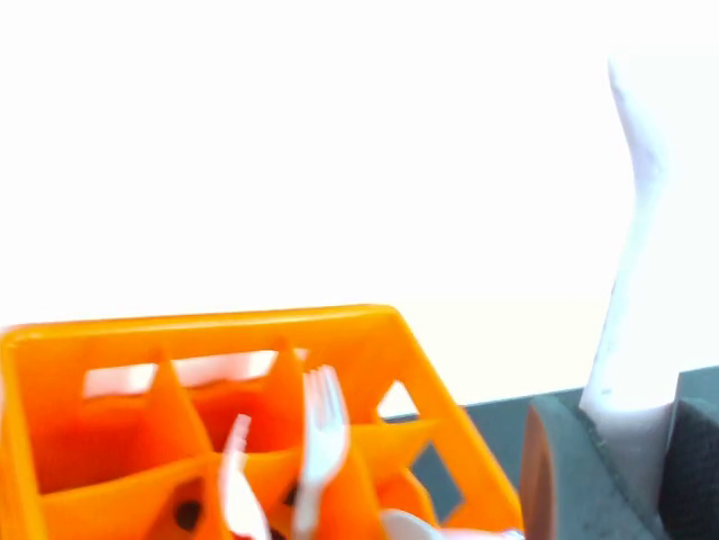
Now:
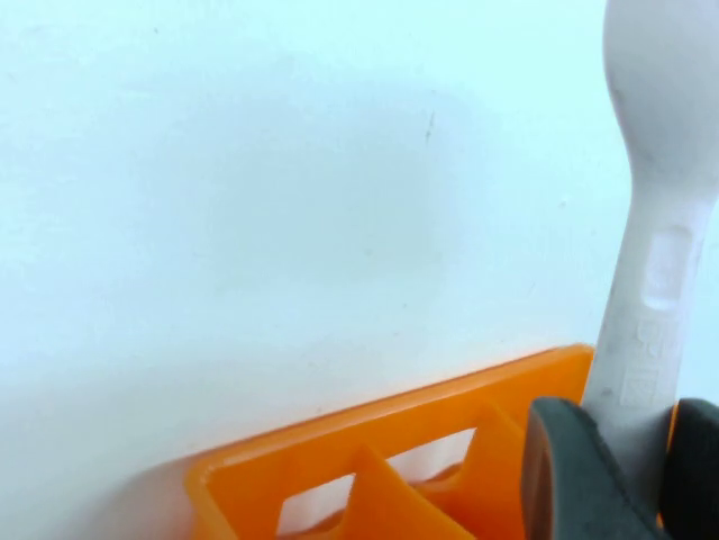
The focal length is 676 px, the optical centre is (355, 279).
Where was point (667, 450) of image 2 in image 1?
on the gripper
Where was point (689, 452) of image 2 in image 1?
on the gripper
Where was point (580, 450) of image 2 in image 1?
on the gripper
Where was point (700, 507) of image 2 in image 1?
on the gripper
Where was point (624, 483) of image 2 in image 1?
on the gripper
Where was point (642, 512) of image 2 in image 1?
on the gripper
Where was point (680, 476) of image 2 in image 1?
on the gripper
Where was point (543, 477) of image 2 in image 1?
on the gripper
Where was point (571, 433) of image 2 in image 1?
on the gripper
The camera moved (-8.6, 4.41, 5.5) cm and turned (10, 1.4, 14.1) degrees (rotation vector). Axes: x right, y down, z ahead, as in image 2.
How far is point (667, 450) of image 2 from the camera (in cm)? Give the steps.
Same point in image 1: it moves with the camera, so can't triangulate
Estimated depth ≈ 10.9 cm
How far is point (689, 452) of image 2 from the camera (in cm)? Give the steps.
Same point in image 1: it moves with the camera, so can't triangulate
Estimated depth ≈ 10.3 cm
